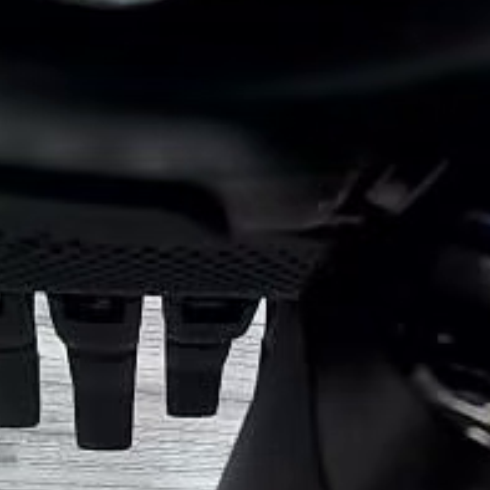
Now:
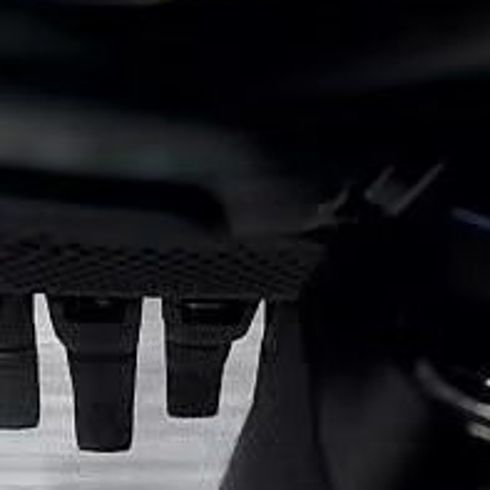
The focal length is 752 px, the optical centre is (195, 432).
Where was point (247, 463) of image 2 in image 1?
on the gripper
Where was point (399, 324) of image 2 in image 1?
on the gripper
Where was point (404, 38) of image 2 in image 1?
on the gripper
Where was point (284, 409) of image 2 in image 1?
on the gripper
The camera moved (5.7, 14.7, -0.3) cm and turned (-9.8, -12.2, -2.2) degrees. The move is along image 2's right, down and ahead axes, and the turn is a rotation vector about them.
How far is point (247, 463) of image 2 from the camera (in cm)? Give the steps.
Same point in image 1: it moves with the camera, so can't triangulate
Estimated depth ≈ 9.6 cm
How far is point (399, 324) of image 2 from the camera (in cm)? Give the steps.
Same point in image 1: it moves with the camera, so can't triangulate
Estimated depth ≈ 8.1 cm
